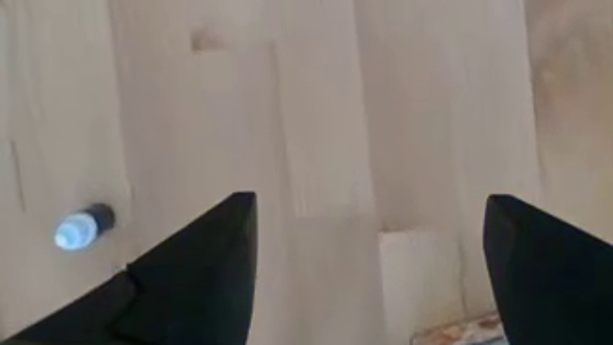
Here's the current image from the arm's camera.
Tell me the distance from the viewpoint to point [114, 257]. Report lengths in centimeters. It's 37.4 centimeters away.
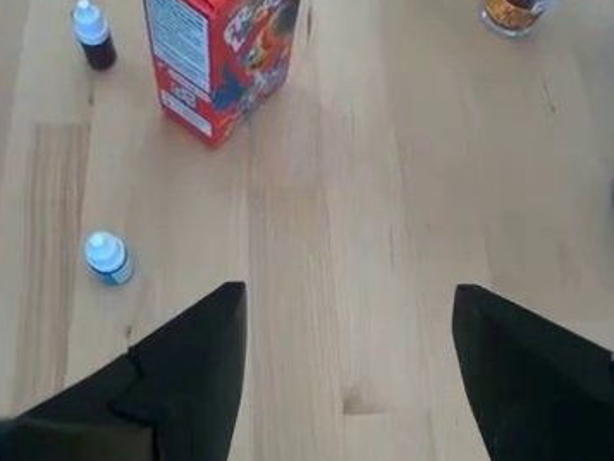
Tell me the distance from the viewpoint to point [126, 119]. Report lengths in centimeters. It's 33.7 centimeters away.
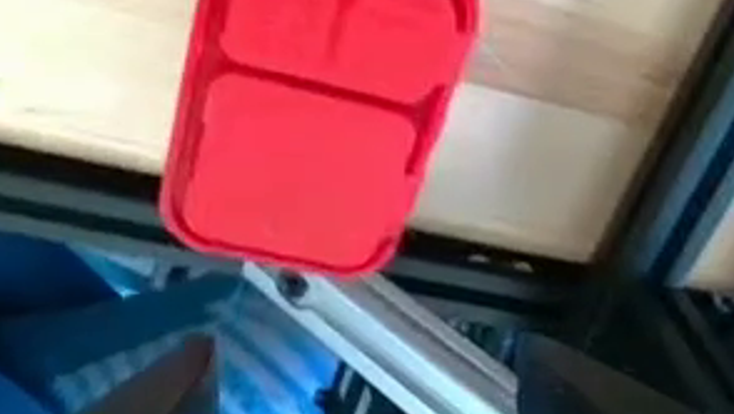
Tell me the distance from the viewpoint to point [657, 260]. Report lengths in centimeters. It's 25.0 centimeters away.
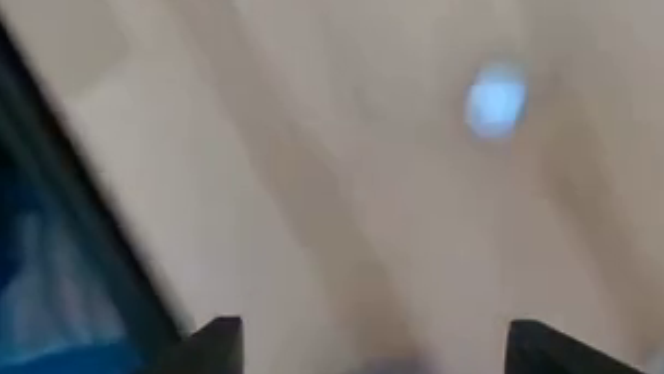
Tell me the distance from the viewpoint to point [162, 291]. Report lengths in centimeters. It's 32.1 centimeters away.
